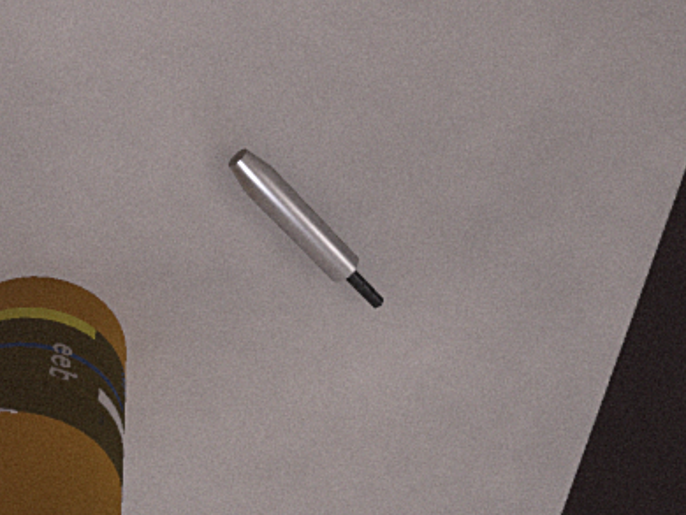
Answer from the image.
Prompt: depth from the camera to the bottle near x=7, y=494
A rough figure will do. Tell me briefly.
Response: Estimated at 15 centimeters.

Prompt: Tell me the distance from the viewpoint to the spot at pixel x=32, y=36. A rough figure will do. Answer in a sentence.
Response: It's about 19 centimeters away.

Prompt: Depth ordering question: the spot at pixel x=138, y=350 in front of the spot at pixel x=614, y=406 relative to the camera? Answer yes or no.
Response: yes

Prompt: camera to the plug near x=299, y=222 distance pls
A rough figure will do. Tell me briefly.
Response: Around 21 centimeters.

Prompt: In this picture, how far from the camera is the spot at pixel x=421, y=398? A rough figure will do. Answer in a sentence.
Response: It's 25 centimeters away.

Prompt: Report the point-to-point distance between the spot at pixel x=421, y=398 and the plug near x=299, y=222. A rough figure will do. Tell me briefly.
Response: Around 7 centimeters, point to point.

